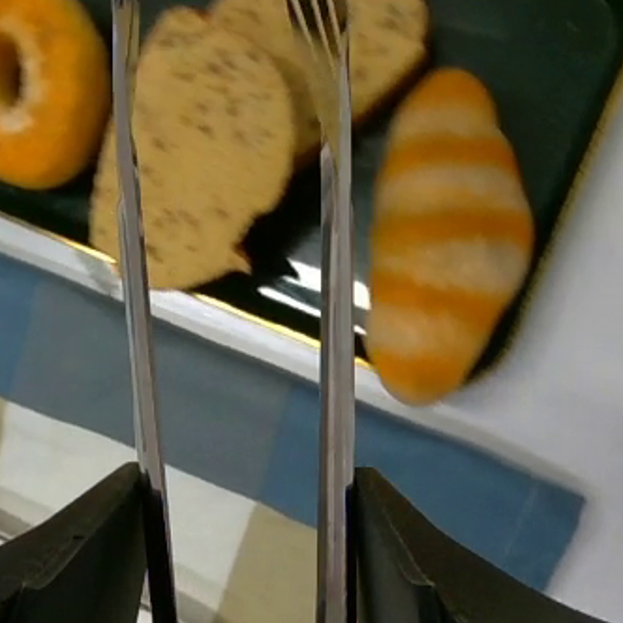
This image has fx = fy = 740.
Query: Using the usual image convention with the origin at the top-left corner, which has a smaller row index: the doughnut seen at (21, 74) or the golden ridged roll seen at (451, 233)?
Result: The doughnut.
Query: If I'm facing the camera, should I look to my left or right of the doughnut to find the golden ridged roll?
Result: Left.
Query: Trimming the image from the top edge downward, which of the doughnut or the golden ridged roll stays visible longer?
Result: The golden ridged roll.
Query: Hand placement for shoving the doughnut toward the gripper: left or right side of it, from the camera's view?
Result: Left.
